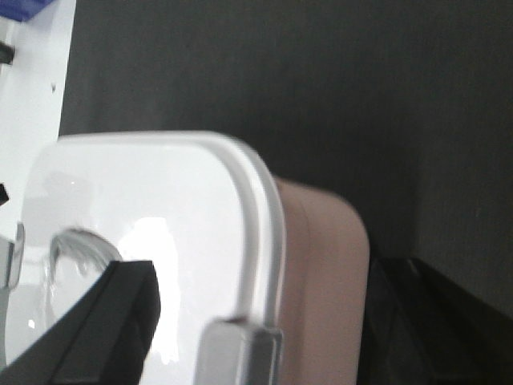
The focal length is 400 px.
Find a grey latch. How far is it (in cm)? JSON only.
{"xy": [240, 353], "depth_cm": 13.2}
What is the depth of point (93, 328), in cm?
8.1
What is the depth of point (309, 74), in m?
0.350
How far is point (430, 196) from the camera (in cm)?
26.2
